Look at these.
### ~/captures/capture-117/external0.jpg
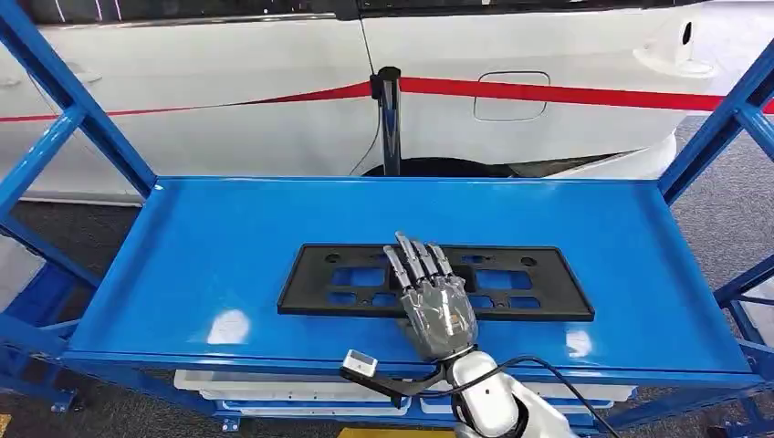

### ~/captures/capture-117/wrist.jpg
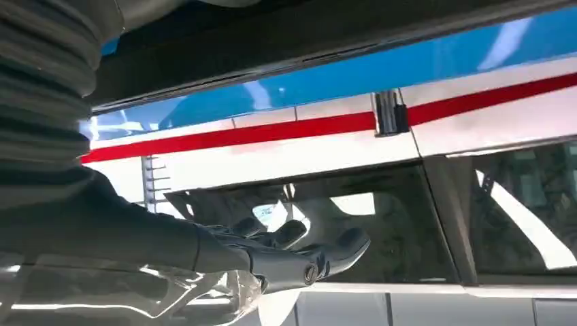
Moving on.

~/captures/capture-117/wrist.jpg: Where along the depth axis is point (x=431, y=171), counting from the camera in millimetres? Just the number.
864
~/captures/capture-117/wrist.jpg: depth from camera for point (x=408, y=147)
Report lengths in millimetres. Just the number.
854
